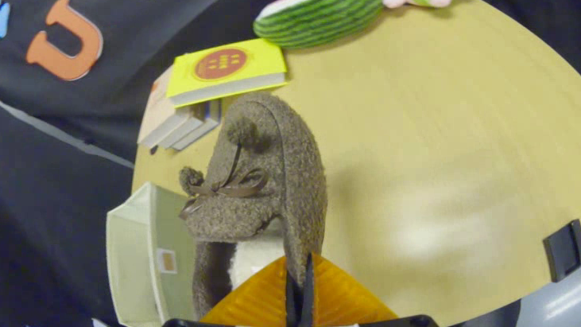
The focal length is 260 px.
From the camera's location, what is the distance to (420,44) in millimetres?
383

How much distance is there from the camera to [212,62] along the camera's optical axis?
1.827ft

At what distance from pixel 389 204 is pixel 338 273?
0.240 meters

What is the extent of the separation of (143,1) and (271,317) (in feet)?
2.806

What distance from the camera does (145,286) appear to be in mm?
402

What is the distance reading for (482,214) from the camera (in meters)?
0.254

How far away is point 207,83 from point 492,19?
607mm

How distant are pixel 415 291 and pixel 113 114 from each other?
1.148 meters

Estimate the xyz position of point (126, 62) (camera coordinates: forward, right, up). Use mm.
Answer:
(689, -556, 385)

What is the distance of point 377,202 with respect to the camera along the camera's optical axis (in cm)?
34.2

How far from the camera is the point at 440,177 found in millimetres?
301

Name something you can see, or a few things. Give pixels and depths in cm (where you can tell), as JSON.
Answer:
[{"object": "watermelon-slice plush", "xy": [320, 11], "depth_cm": 41.5}, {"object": "pale storage box", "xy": [141, 256], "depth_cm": 43.6}, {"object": "brown fuzzy shoe", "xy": [265, 181]}, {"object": "yellow book", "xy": [226, 71], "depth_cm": 53.0}, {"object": "wooden table", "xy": [463, 165], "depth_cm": 28.6}]

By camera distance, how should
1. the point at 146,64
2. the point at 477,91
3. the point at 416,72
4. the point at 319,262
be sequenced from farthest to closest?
the point at 146,64, the point at 416,72, the point at 477,91, the point at 319,262

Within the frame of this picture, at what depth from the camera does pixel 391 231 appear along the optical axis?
319 millimetres

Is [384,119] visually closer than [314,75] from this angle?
Yes

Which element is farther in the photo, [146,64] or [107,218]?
[146,64]

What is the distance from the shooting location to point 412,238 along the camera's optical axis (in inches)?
11.78

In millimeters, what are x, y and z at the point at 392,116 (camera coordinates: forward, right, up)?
(371, 155, 82)
